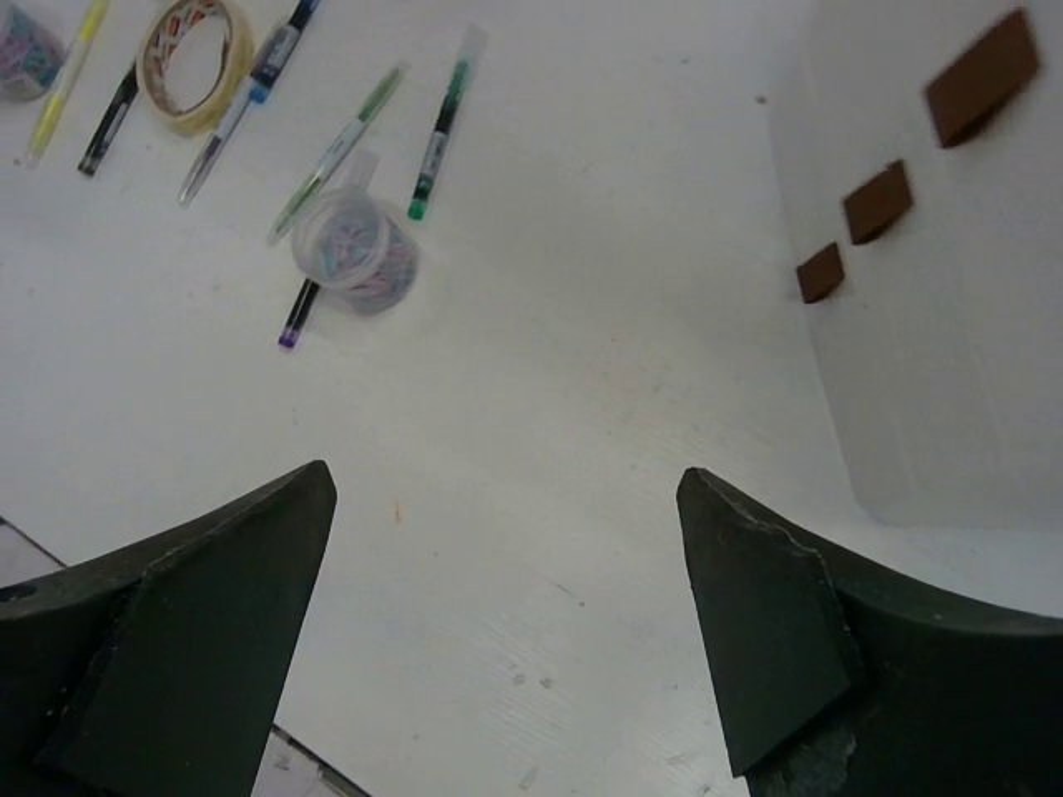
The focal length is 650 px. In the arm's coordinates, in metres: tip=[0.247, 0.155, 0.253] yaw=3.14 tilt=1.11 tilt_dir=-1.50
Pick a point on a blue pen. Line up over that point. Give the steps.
Blue pen: at (278, 48)
Spot straight below the gripper: (580, 525)
Offset right in the picture ≈ -0.208 m
Offset up in the picture ≈ 0.328 m
Picture right, in the arm's axes = (cos(yaw), sin(yaw)) = (cos(3.14), sin(3.14)) = (-1.000, 0.002)
Picture up, in the arm's axes = (-sin(yaw), cos(yaw)) = (-0.002, -1.000)
Move = offset right * picture right + offset up * picture up = -0.208 * (-1.000, 0.002) + 0.328 * (-0.002, -1.000) = (0.207, -0.328) m
Target = tip + move = (0.247, 0.155) + (0.207, -0.328) = (0.454, -0.173) m
Length of the move = sqrt(0.207^2 + (-0.328)^2) = 0.388 m
Lined up before the move (within 0.02 m)? 0.388 >= 0.02, so no
